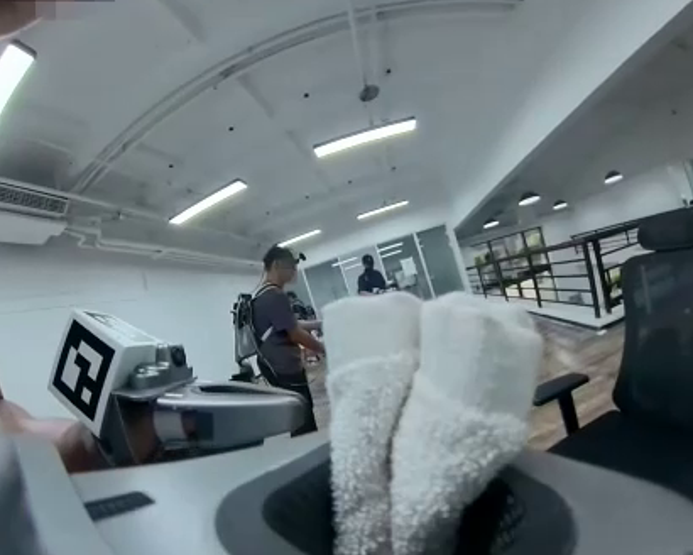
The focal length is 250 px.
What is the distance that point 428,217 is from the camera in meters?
5.758

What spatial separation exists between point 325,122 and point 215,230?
362.5cm

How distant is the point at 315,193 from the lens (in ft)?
18.907

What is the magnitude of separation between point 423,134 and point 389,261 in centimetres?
276.5

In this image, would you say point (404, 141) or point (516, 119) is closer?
point (516, 119)

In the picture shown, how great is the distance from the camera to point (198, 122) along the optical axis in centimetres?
291.5

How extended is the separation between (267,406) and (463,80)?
425.9cm

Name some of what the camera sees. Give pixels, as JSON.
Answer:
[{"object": "white terry cloth", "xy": [426, 425]}]

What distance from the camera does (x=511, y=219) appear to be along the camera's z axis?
16.589 feet

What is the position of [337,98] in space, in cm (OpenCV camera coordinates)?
(-21.0, -239.8, 317.1)

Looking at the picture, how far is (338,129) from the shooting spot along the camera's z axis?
3.818m

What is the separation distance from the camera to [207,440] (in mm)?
146

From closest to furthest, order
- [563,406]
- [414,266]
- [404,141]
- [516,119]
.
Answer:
[563,406] → [516,119] → [404,141] → [414,266]

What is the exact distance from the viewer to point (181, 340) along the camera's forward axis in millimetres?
4360

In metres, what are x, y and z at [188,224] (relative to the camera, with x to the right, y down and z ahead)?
(-3.368, -1.154, 5.221)

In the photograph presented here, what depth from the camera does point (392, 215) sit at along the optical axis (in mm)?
5933

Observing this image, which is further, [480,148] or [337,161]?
[337,161]

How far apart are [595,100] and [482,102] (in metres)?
1.980
